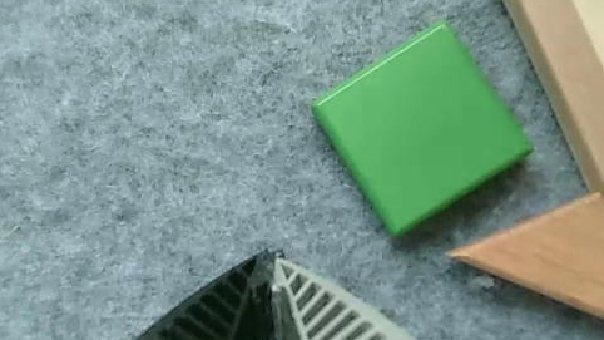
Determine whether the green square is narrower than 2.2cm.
no

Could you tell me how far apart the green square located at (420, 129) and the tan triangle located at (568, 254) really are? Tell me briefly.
It's about 4.0cm.

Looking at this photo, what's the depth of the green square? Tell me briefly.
Somewhere near 12.2cm.

